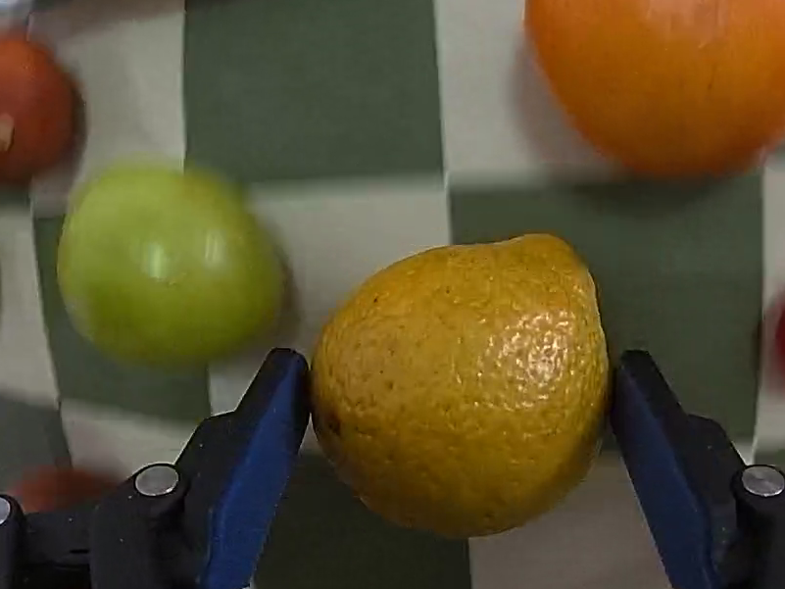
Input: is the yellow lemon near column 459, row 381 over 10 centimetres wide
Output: No.
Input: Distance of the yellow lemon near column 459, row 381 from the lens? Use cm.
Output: 9.3
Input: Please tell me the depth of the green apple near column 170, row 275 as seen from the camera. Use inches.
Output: 4.8
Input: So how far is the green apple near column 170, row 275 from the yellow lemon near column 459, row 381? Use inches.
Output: 2.8
